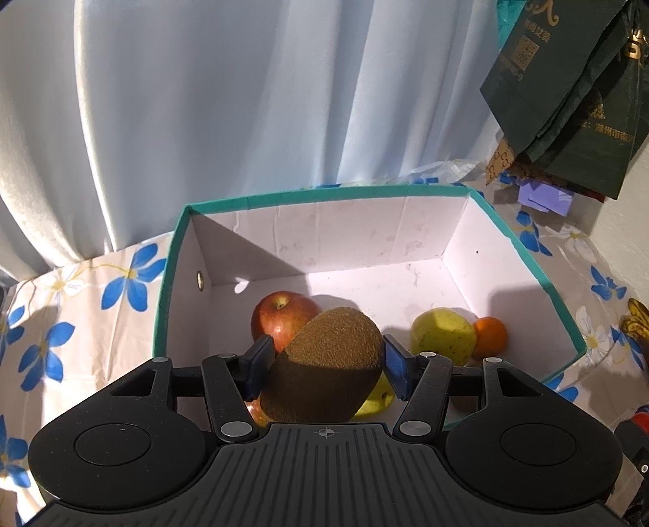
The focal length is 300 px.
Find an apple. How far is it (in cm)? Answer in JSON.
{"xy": [280, 315], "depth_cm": 23.0}
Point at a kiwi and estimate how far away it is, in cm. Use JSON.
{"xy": [327, 370], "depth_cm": 11.1}
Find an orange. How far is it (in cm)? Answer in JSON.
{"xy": [490, 330], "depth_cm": 24.9}
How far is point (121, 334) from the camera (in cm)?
26.2
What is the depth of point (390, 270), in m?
0.343
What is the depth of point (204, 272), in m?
0.289
